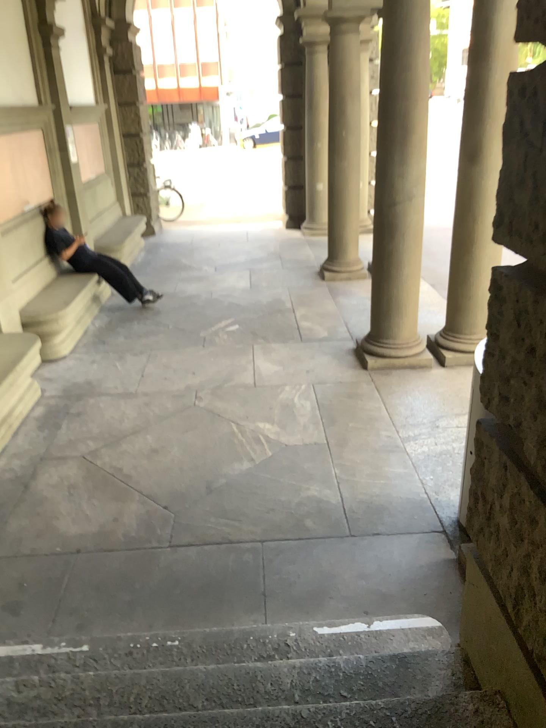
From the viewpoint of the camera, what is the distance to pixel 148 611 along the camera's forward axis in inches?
112

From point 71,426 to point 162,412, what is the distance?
2.22 ft

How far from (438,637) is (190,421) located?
2535 millimetres

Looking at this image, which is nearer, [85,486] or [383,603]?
[383,603]

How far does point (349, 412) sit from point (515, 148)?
10.4ft

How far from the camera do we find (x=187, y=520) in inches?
137

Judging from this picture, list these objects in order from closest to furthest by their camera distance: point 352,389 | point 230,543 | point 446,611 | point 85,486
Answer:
point 446,611
point 230,543
point 85,486
point 352,389

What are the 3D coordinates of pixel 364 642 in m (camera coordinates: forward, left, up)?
(2.41, -0.36, -1.13)

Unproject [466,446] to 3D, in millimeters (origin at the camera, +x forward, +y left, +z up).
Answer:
(3279, -1050, -488)

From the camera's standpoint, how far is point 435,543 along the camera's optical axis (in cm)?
320

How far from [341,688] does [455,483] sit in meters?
1.86

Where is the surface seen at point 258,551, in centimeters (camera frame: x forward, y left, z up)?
(321, 7, -103)

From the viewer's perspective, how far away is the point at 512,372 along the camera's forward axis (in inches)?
68.3

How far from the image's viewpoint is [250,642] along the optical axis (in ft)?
8.03

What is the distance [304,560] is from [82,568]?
45.2 inches

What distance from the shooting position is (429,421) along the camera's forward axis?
14.5ft

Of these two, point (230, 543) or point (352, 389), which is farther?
point (352, 389)

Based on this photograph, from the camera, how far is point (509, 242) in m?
1.64

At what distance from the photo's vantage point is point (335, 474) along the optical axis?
3.84m

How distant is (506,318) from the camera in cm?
173

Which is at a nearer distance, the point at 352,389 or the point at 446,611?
the point at 446,611

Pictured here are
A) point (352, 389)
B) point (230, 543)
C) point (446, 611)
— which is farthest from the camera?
point (352, 389)

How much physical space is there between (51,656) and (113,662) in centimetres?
27
